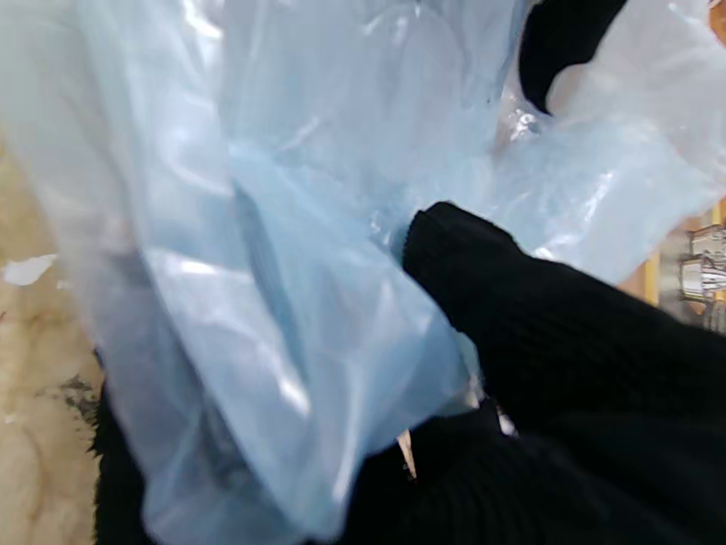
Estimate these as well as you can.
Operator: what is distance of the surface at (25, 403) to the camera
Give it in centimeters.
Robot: The camera is 10.7 centimeters from the surface at (25, 403).
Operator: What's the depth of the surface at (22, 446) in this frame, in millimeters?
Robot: Approximately 106 millimeters.
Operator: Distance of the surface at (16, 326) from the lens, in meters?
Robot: Roughly 0.104 meters from the viewpoint.
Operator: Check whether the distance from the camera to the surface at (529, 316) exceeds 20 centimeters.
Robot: nope
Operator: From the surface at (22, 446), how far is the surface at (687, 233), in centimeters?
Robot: Around 51.3 centimeters, point to point.
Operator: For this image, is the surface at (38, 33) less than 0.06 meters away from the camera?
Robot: nope
